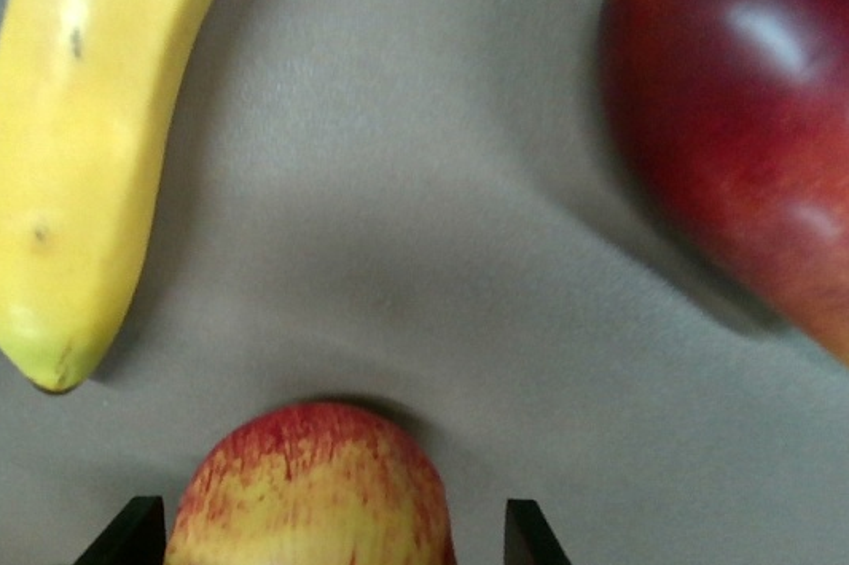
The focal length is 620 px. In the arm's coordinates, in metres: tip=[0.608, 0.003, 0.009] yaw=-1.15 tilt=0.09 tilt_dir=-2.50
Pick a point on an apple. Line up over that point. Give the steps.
Apple: at (312, 553)
Going straight down, the gripper lands at: (334, 536)
Error right in the picture ≈ 0.000 m
Error up in the picture ≈ 0.026 m, ignoring height (the point only appears below the landing spot because of the viewpoint)
Picture right, in the arm's axes = (cos(yaw), sin(yaw)) = (cos(-1.15), sin(-1.15)) = (0.408, -0.913)
Picture up, in the arm's axes = (-sin(yaw), cos(yaw)) = (0.913, 0.408)
Move = error right * picture right + error up * picture up = 0.000 * (0.408, -0.913) + 0.026 * (0.913, 0.408) = (0.024, 0.011) m
Goal = tip + move = (0.608, 0.003) + (0.024, 0.011) = (0.632, 0.014) m
Distance to move = sqrt(0.024^2 + 0.011^2) = 0.026 m
Lined up before moving (within 0.02 m)? 0.026 >= 0.02, so no
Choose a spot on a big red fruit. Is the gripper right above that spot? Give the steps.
Big red fruit: at (749, 123)
Going straight down, the gripper lands at: (334, 536)
Error right in the picture ≈ 0.078 m
Error up in the picture ≈ 0.101 m
Picture right, in the arm's axes = (cos(yaw), sin(yaw)) = (cos(-1.15), sin(-1.15)) = (0.408, -0.913)
Picture up, in the arm's axes = (-sin(yaw), cos(yaw)) = (0.913, 0.408)
Move = error right * picture right + error up * picture up = 0.078 * (0.408, -0.913) + 0.101 * (0.913, 0.408) = (0.124, -0.030) m
Goal = tip + move = (0.608, 0.003) + (0.124, -0.030) = (0.732, -0.027) m
Distance to move = sqrt(0.124^2 + (-0.030)^2) = 0.128 m
Lined up (within 0.02 m)? 0.128 >= 0.02, so no
